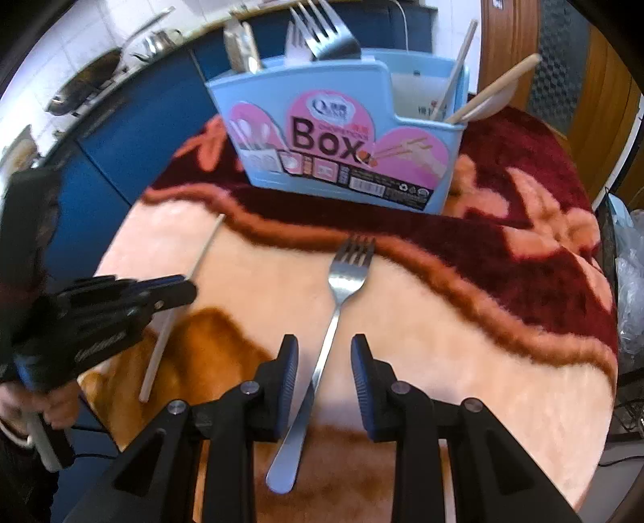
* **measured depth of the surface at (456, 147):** 12 centimetres
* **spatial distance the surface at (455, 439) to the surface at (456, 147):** 16 centimetres
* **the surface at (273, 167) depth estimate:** 19 centimetres
